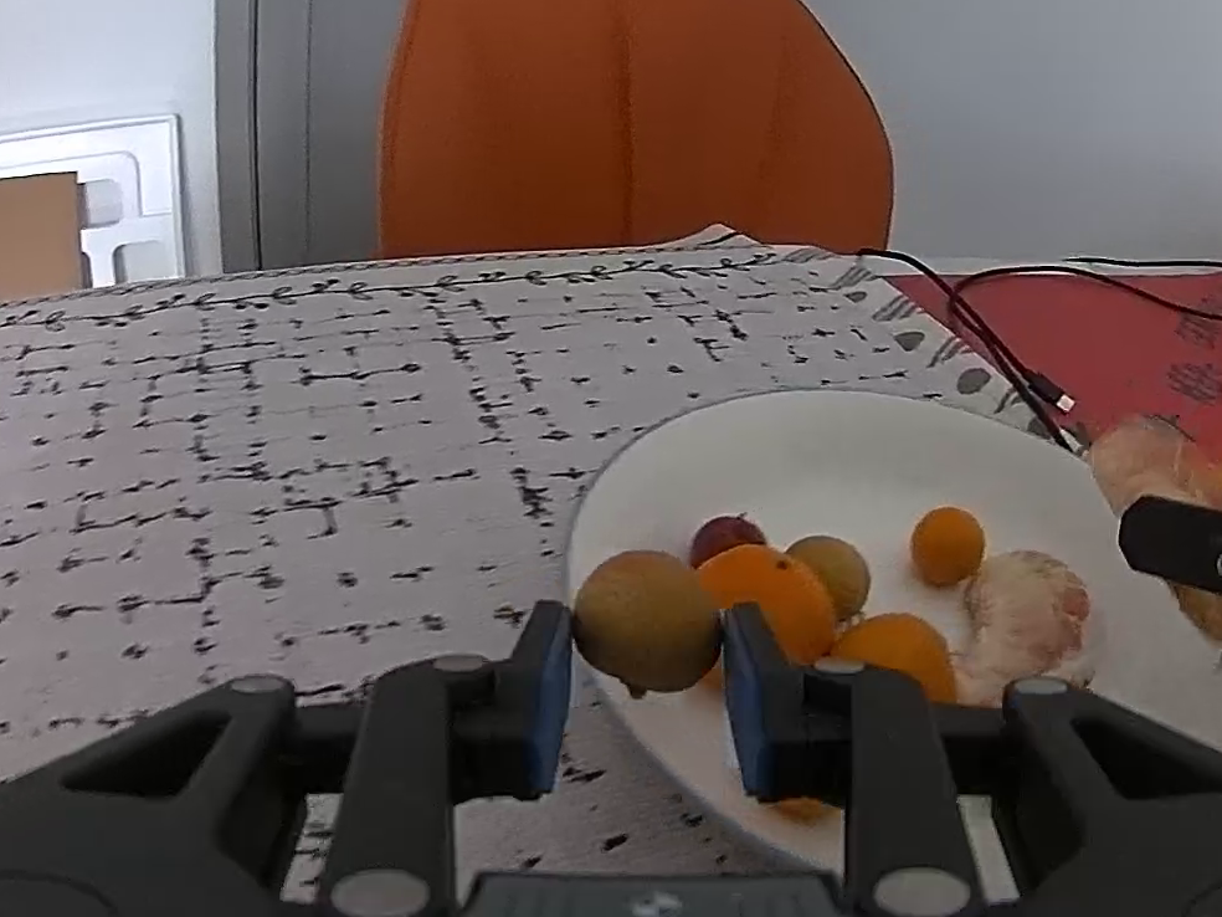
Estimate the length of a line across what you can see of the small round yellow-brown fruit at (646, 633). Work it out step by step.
True size ≈ 2.3 cm
Opposite edges: (642, 550), (650, 690)
Size in the image = √((650 − 642)² + (690 − 550)²) = 140 px
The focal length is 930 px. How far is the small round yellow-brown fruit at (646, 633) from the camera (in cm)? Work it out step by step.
Distance from the camera = focal length × true size ÷ size in the image = 930 × 2.3 ÷ 140 = 15.3 cm
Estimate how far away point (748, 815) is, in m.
0.174
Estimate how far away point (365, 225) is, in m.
1.638
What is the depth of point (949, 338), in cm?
44.1
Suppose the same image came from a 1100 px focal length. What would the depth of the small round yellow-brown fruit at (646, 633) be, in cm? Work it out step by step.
Distance from the camera = focal length × true size ÷ size in the image = 1100 × 2.3 ÷ 140 = 18.1 cm
